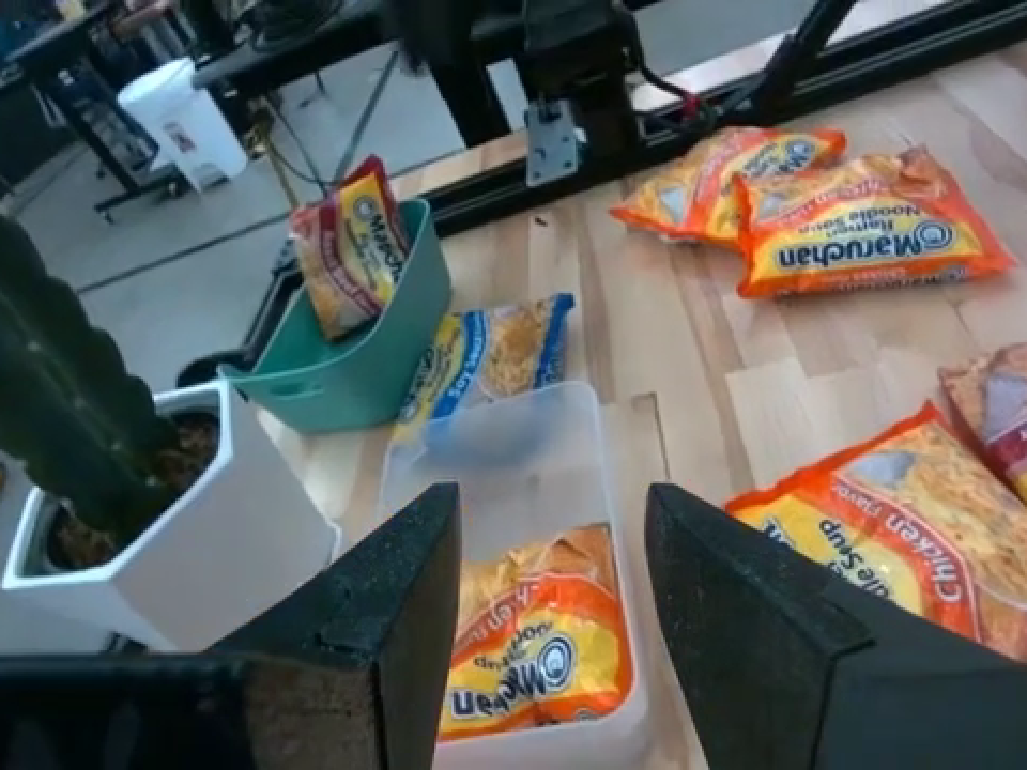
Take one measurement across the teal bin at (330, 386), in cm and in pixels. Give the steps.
Real size ≈ 18.3 cm
Opposite edges: (279, 417), (443, 261)
Size in the image = √((443 - 279)² + (417 - 261)²) = 226 px
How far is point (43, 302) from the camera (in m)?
0.296
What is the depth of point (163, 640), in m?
0.343
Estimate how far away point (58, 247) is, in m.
4.468
